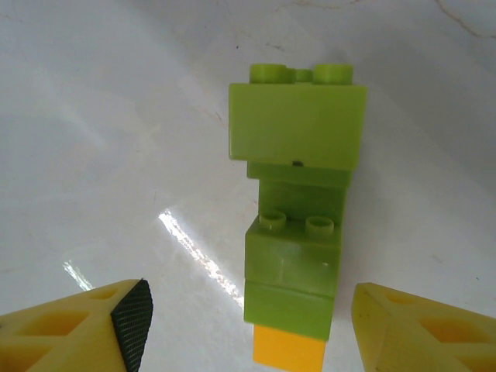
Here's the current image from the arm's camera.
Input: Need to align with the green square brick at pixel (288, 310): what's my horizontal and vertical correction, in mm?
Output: Right: 13 millimeters, then down: 13 millimeters
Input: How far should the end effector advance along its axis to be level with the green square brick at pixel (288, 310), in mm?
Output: 6 millimeters
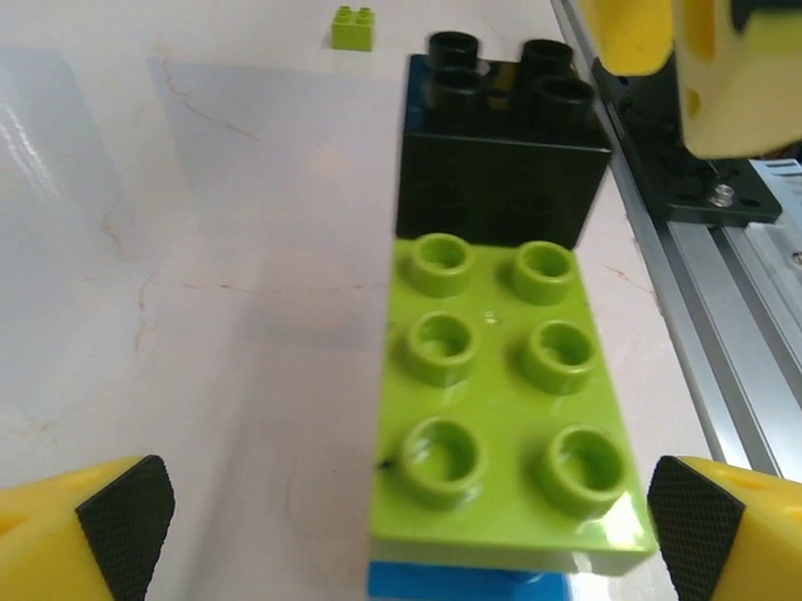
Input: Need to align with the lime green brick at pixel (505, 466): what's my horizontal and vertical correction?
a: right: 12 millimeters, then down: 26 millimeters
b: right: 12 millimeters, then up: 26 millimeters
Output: b: right: 12 millimeters, then up: 26 millimeters
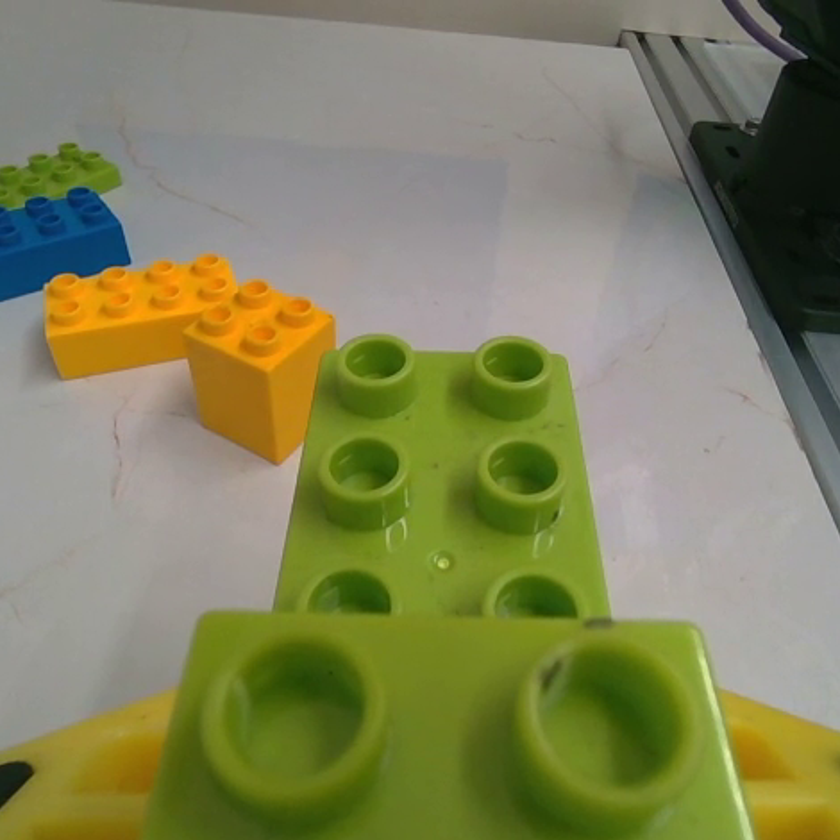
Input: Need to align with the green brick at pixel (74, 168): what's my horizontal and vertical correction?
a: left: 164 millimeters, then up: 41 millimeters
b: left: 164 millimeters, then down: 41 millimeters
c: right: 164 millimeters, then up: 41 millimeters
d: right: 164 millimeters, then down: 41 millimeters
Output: a: left: 164 millimeters, then up: 41 millimeters
